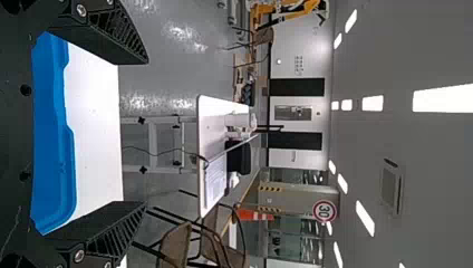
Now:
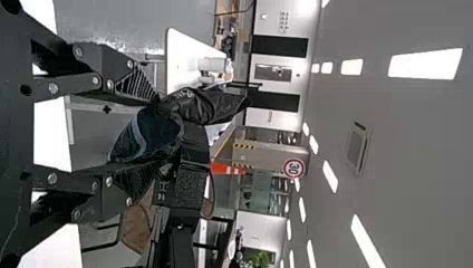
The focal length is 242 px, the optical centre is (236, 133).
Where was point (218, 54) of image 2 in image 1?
[242, 108]
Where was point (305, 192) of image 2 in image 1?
[338, 236]
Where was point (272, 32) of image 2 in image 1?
[288, 75]
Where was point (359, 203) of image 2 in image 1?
[401, 248]
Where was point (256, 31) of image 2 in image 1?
[272, 75]
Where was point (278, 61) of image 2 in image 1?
[297, 102]
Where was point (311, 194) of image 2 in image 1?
[346, 238]
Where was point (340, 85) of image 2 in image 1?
[363, 121]
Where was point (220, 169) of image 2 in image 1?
[247, 215]
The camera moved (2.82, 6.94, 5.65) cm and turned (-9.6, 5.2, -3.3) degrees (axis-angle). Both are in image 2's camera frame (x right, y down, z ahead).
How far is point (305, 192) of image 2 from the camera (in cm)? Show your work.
Match in image 1: (338, 236)
Lens distortion: small
Corrected for the turn = (338, 236) rotated by (9.6, -5.2, 3.3) degrees = (304, 193)
Disparity in x = 304 - 305 = -1 px, too small to triangulate
Estimated depth ≈ 786.8 cm
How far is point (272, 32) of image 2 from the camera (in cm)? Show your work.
Match in image 1: (288, 75)
Lens distortion: small
Corrected for the turn = (288, 75) rotated by (9.6, -5.2, 3.3) degrees = (272, 34)
Disparity in y = 34 - 32 = 2 px, too small to triangulate
Estimated depth ≈ 987.0 cm
